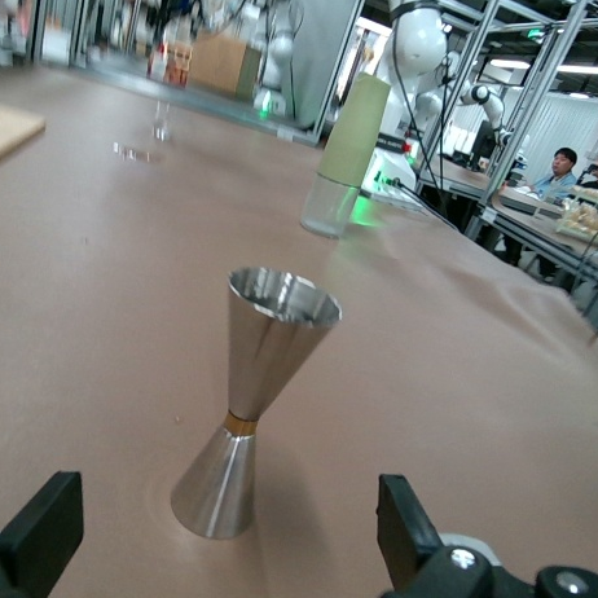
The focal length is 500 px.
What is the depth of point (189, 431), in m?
0.283
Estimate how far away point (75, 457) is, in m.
0.241
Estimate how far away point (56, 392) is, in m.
0.278
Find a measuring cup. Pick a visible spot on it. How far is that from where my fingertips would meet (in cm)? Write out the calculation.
Where the fingertips would meet: pixel (233, 482), depth ≈ 16.4 cm
Measuring cup: pixel (254, 392), depth ≈ 21.9 cm
Forward = object depth - fingertip depth = 21.9 - 16.4 = 5.5 cm
Right of the fingertips ≈ 0.6 cm
Down from the fingertips ≈ -1.9 cm
Total distance = √(forward² + right² + down²) = √(5.5² + 0.6² + (-1.9)²) = 5.8 cm
